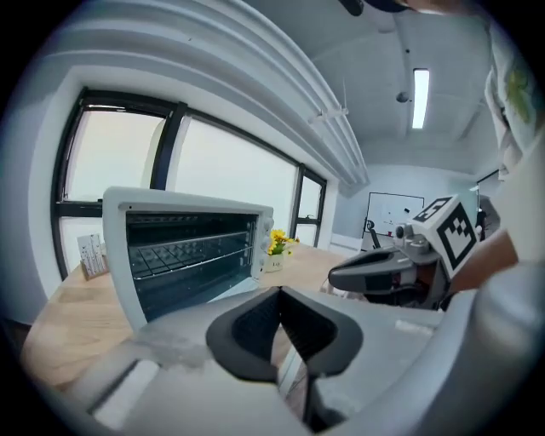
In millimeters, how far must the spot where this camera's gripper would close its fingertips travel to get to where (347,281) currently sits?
76

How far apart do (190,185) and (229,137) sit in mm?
610

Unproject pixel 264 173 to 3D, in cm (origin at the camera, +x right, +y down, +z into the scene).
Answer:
(-13.0, -58.1, 149.4)

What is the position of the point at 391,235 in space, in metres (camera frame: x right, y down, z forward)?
(2.269, 0.277, 2.005)

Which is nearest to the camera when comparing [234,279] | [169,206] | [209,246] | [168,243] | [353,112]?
[169,206]

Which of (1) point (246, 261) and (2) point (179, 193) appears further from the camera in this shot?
(1) point (246, 261)

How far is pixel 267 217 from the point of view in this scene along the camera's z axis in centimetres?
41.1

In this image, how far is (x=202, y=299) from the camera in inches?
10.45

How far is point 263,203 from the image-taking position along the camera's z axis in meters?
1.57

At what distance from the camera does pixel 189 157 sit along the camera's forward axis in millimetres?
919

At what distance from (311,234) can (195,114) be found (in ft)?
7.98

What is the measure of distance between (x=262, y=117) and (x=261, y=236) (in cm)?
110.7

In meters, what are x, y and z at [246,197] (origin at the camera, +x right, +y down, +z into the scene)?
(-0.318, -0.269, 1.393)

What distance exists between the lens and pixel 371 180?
243.3 cm

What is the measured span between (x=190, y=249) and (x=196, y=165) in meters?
0.89

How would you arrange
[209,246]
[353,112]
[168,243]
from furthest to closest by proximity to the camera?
[353,112] > [209,246] > [168,243]

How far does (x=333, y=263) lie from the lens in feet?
2.36

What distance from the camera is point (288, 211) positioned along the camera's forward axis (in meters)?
1.92

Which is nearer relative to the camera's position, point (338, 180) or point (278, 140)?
point (278, 140)

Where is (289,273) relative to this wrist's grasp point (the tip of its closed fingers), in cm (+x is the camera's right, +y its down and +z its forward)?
(5.3, 17.8, 43.1)

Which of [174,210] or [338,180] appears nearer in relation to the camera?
[174,210]

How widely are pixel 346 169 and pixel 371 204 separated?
0.95m

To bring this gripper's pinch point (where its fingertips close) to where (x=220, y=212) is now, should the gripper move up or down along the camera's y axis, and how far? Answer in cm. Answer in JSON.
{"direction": "up", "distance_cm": 7.1}

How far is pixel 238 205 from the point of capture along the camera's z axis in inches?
11.23

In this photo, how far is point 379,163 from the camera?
7.522 ft

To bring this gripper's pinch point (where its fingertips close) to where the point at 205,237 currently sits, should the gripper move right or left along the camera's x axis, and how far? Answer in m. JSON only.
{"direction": "left", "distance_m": 0.157}

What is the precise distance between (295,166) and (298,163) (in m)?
0.06
